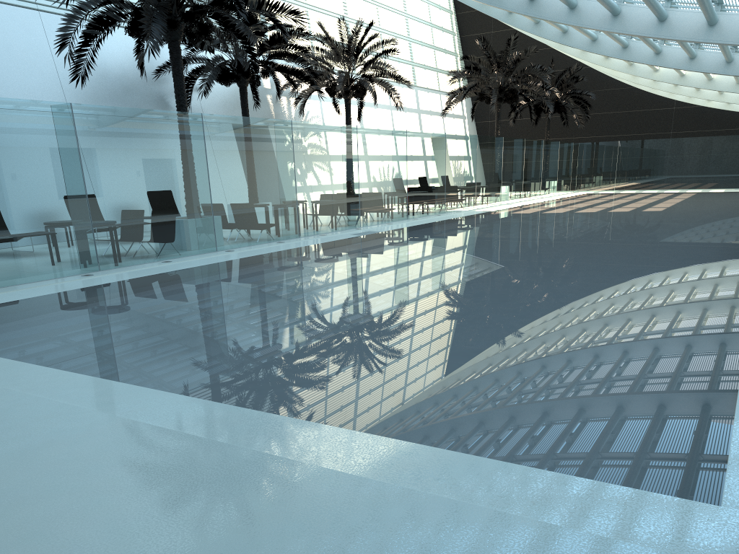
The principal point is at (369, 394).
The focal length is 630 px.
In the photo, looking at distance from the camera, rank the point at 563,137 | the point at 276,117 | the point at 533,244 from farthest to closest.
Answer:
the point at 563,137 > the point at 276,117 > the point at 533,244

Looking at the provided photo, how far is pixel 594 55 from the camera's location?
80.0ft

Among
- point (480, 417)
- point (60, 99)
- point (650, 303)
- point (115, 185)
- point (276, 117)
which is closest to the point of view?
point (480, 417)

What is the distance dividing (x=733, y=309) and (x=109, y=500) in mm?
6517

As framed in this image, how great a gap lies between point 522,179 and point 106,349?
2633cm

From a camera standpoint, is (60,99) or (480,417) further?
(60,99)

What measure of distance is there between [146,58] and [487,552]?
2101cm

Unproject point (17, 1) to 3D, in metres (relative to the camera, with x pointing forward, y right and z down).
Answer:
(15.86, -8.87, -9.89)

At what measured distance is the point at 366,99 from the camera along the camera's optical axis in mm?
29298

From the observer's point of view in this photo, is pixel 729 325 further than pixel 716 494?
Yes

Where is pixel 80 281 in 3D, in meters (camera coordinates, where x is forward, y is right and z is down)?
(9.94, -4.57, -1.78)

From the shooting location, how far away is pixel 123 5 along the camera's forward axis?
1308cm

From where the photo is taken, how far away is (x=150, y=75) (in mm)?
19128

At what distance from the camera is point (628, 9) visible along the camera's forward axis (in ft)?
43.4

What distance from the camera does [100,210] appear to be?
1067 centimetres

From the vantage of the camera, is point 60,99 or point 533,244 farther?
point 60,99

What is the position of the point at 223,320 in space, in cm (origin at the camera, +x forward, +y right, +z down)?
(702, -163, -82)

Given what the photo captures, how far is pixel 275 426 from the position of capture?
157 inches

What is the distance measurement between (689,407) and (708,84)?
2412cm

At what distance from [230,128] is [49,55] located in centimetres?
739

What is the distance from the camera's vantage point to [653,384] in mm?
4553

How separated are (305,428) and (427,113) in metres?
34.5

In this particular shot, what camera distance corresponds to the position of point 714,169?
3303 cm
